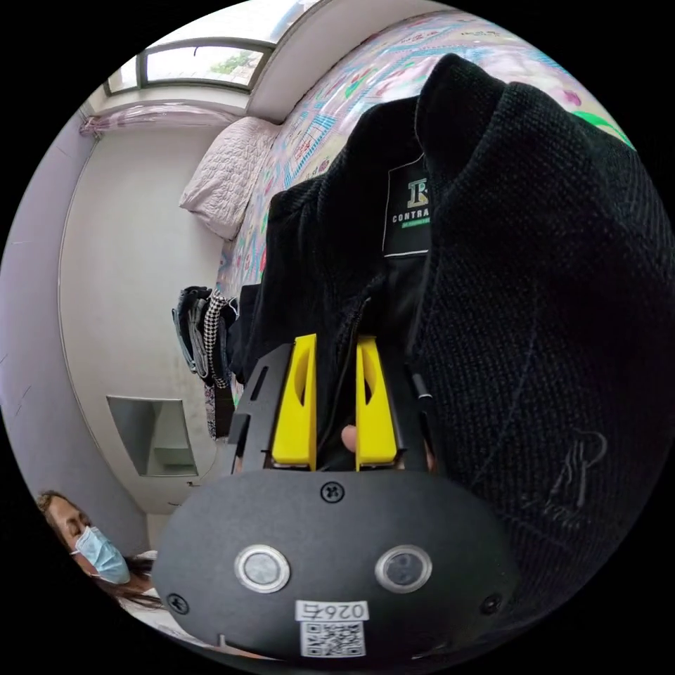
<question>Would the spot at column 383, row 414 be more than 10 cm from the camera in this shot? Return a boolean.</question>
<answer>false</answer>
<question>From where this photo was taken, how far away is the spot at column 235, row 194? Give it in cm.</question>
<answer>102.0 cm</answer>
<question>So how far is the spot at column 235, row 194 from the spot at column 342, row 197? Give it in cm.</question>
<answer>148.2 cm</answer>
